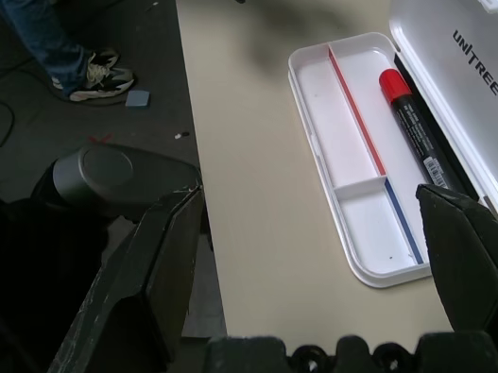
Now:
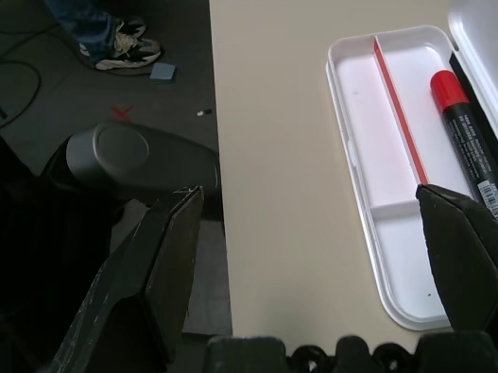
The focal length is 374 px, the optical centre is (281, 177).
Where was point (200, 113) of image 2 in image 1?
[178, 136]
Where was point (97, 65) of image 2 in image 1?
[71, 97]
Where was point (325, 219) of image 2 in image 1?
[297, 204]
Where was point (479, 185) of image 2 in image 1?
[424, 161]
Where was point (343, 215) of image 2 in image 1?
[312, 199]
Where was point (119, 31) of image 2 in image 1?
[91, 62]
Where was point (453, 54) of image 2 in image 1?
[396, 54]
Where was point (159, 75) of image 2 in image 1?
[134, 102]
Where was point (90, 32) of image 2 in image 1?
[62, 62]
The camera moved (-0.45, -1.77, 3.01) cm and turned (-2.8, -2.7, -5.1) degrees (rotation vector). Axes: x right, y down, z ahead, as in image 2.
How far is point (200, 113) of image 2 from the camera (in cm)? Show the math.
Same point in image 1: (178, 136)
Lens distortion: small
Without the rotation = (178, 136) rotated by (2.8, 2.7, 5.1) degrees = (201, 110)
Shift in y = 110 - 113 = -3 px, too small to triangulate
Depth ~ 123.8 cm
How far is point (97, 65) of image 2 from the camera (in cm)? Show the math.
Same point in image 1: (71, 97)
Lens distortion: small
Without the rotation = (71, 97) rotated by (2.8, 2.7, 5.1) degrees = (100, 62)
Shift in x = 100 - 97 = 3 px, too small to triangulate
Depth ~ 137.8 cm
